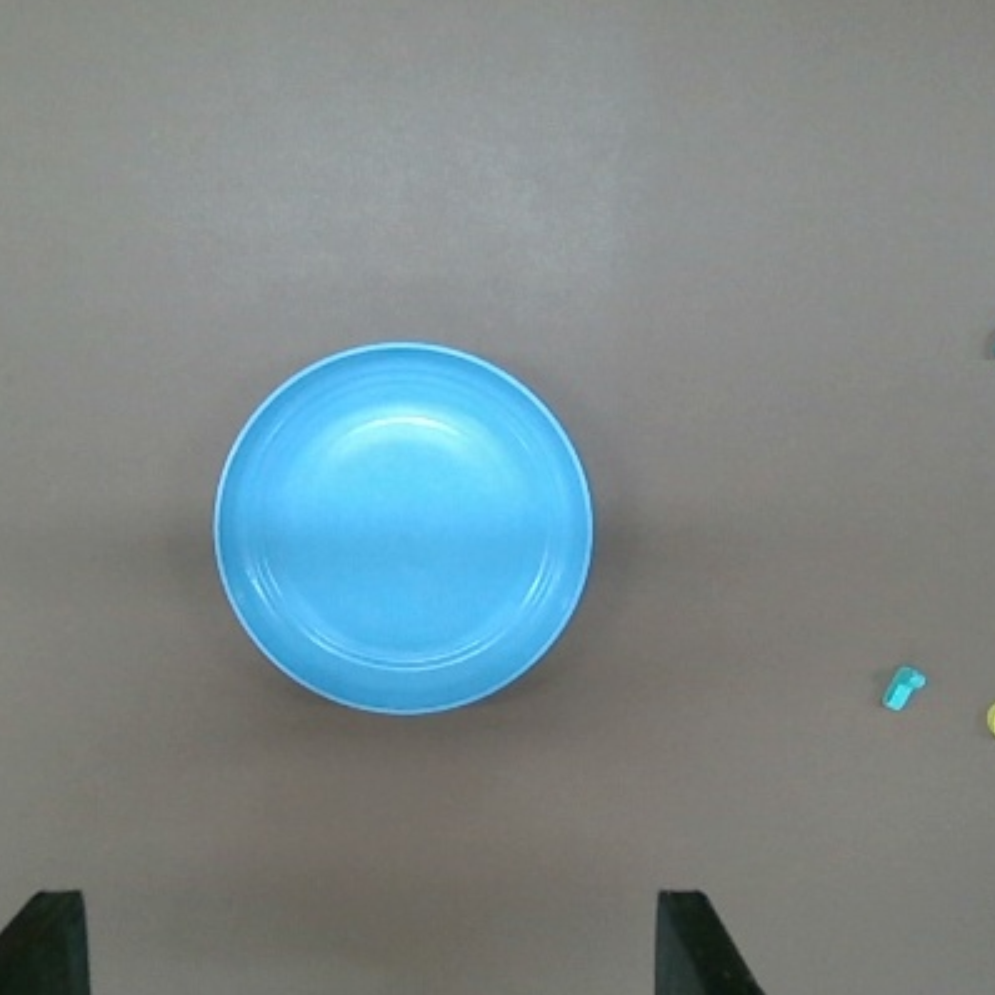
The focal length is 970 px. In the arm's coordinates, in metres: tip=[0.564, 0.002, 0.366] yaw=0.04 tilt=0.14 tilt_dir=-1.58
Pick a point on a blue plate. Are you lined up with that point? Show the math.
Blue plate: at (406, 526)
Where the gripper would land: (420, 504)
Error right in the image: about -0.008 m
Error up in the image: about -0.012 m
Image right, in the arm's axes = (cos(yaw), sin(yaw)) = (cos(0.04), sin(0.04)) = (0.999, 0.040)
Image up, in the arm's axes = (-sin(yaw), cos(yaw)) = (-0.040, 0.999)
Move = error right * image right + error up * image up = -0.008 * (0.999, 0.040) + (-0.012) * (-0.040, 0.999) = (-0.008, -0.012) m
Goal = tip + move = (0.564, 0.002) + (-0.008, -0.012) = (0.556, -0.010) m
Distance to move = sqrt((-0.008)^2 + (-0.012)^2) = 0.014 m
Lined up (within 0.02 m)? 0.014 < 0.02, so yes
